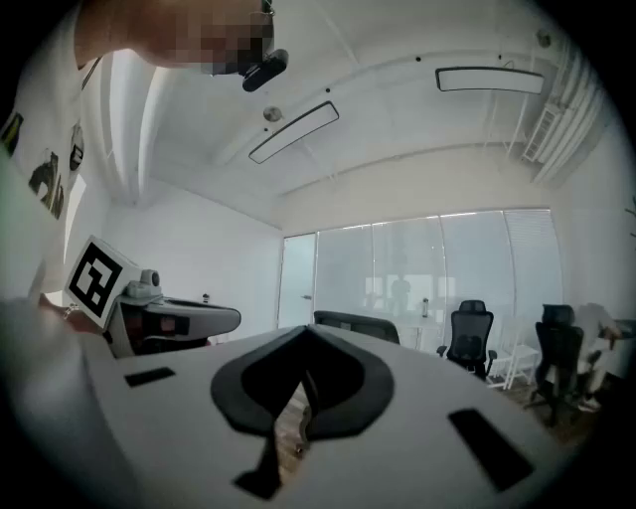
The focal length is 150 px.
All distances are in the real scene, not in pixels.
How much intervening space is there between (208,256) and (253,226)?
1133mm

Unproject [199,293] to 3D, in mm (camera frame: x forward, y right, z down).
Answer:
(2070, -1897, 654)

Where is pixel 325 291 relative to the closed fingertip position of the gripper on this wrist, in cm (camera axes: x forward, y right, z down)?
(262.7, 20.3, 65.0)

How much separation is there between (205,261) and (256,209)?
1572 millimetres

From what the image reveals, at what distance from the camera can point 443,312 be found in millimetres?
1626

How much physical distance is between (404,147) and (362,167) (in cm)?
97.1

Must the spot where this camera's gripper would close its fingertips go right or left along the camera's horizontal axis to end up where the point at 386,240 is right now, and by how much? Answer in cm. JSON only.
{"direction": "right", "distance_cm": 115.6}

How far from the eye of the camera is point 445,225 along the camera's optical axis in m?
1.795

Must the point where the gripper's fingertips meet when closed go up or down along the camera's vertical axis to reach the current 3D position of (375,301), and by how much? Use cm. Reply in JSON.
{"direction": "down", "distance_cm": 70.0}

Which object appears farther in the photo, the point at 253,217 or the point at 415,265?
the point at 253,217

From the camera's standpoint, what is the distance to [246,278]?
281.0cm

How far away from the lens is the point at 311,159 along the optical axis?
2.369 meters

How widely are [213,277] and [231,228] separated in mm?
979

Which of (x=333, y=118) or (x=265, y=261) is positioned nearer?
(x=333, y=118)

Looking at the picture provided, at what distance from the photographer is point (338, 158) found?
2.344m

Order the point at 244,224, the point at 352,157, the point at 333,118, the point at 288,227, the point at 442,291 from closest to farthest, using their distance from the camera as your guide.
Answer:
the point at 333,118, the point at 442,291, the point at 352,157, the point at 244,224, the point at 288,227

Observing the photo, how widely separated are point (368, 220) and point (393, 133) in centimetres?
143.2

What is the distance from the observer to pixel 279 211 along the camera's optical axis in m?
3.665

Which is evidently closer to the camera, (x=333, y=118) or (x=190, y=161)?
(x=333, y=118)

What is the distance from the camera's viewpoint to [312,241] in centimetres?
310.6

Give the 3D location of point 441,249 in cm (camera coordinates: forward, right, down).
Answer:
(179.3, 183.1, -7.1)

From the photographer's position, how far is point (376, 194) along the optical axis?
98.15 inches

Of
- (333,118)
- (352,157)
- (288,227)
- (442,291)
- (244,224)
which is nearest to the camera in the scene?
(333,118)

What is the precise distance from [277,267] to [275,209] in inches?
56.73

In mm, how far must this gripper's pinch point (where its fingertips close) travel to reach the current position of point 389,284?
2375

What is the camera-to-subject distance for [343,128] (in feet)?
5.794

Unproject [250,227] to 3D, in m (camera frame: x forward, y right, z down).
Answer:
(2.971, -1.334, -0.560)
